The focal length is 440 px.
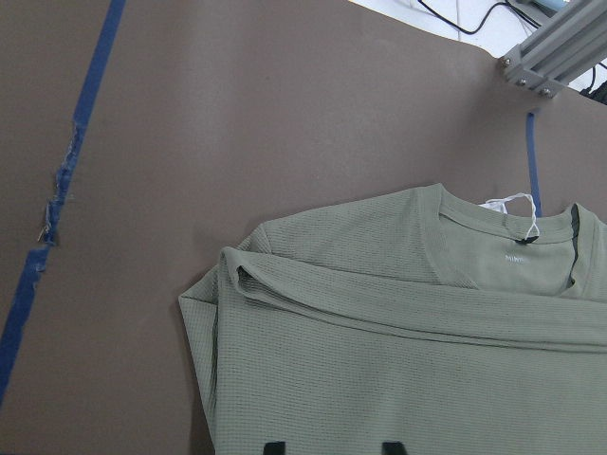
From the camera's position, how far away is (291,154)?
34.2 centimetres

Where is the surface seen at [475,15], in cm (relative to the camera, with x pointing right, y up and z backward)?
(25.7, 32.2, -66.0)

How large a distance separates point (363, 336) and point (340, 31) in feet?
0.891

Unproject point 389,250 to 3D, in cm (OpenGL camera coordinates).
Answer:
(6.7, -1.6, -34.6)

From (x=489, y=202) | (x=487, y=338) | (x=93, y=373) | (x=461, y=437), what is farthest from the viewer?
(x=489, y=202)

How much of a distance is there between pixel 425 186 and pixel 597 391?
0.751ft

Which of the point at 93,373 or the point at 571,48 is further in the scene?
the point at 571,48

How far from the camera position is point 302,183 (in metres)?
0.337

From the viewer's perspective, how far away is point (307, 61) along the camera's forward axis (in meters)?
0.377

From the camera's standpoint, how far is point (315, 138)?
1.164 feet

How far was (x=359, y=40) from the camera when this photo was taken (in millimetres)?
407

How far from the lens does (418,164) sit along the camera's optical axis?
1.267 ft

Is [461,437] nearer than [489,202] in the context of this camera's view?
Yes

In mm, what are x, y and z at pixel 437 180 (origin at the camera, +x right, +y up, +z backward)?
(118, 44, -388)

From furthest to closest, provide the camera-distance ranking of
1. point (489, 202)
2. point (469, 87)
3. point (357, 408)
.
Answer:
point (469, 87) → point (489, 202) → point (357, 408)

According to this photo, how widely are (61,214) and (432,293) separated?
0.268 metres

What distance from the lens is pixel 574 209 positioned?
43.9 cm

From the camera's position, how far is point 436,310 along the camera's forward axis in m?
0.343

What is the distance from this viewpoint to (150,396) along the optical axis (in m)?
0.255

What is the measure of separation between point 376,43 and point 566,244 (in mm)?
264

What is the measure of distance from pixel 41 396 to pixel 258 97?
248mm

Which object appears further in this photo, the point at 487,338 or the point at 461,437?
the point at 487,338

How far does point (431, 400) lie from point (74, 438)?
0.229 metres
